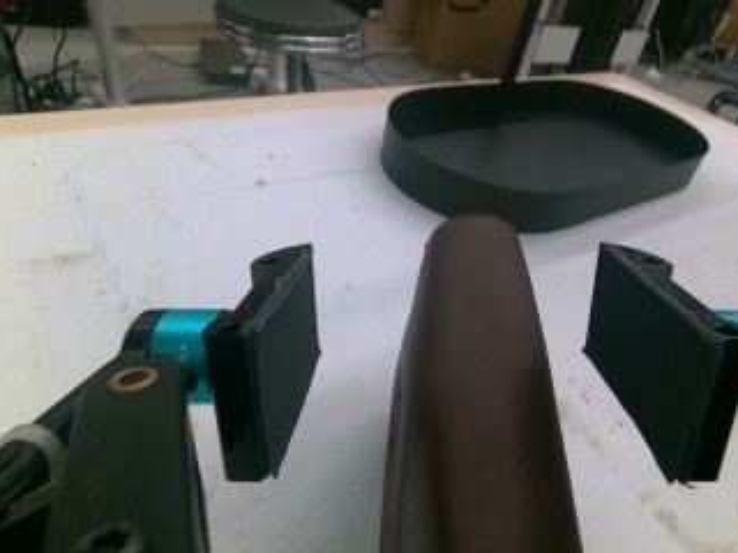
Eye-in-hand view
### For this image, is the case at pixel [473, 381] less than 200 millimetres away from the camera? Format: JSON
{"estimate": true}

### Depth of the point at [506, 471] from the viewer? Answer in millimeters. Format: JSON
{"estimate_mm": 78}

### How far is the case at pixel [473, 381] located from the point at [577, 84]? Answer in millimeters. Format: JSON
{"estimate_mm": 451}

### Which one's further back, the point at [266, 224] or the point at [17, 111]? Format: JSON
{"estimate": "point at [17, 111]"}

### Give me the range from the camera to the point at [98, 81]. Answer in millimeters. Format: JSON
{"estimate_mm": 1674}

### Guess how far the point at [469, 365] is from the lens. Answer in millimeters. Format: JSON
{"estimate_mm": 95}

